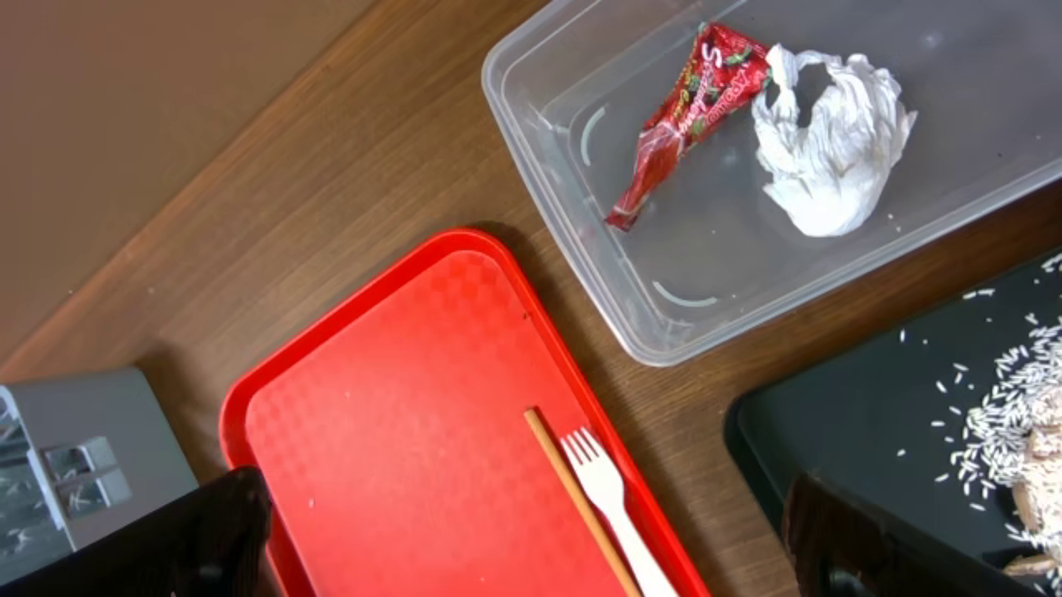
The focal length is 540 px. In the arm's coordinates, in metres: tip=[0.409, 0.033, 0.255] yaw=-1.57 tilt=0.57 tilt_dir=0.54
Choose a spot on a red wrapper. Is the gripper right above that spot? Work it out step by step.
Red wrapper: at (689, 113)
Spot straight below the gripper: (657, 372)
Gap right in the picture: about 0.022 m
Gap up in the picture: about 0.160 m
Picture right, in the arm's axes = (cos(yaw), sin(yaw)) = (cos(-1.57), sin(-1.57)) = (0.001, -1.000)
Picture up, in the arm's axes = (-sin(yaw), cos(yaw)) = (1.000, 0.001)
Move = gap right * picture right + gap up * picture up = 0.022 * (0.001, -1.000) + 0.160 * (1.000, 0.001) = (0.160, -0.022) m
New position = tip + move = (0.409, 0.033) + (0.160, -0.022) = (0.569, 0.011) m
Distance to move = sqrt(0.160^2 + (-0.022)^2) = 0.162 m
Lined up (within 0.02 m)? 0.162 >= 0.02, so no
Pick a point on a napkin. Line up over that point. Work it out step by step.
Napkin: at (833, 136)
Spot straight below the gripper: (657, 372)
Gap right in the picture: about 0.097 m
Gap up in the picture: about 0.132 m
Picture right, in the arm's axes = (cos(yaw), sin(yaw)) = (cos(-1.57), sin(-1.57)) = (0.001, -1.000)
Picture up, in the arm's axes = (-sin(yaw), cos(yaw)) = (1.000, 0.001)
Move = gap right * picture right + gap up * picture up = 0.097 * (0.001, -1.000) + 0.132 * (1.000, 0.001) = (0.132, -0.097) m
New position = tip + move = (0.409, 0.033) + (0.132, -0.097) = (0.541, -0.064) m
Distance to move = sqrt(0.132^2 + (-0.097)^2) = 0.164 m
Already lined up (within 0.02 m)? 0.164 >= 0.02, so no
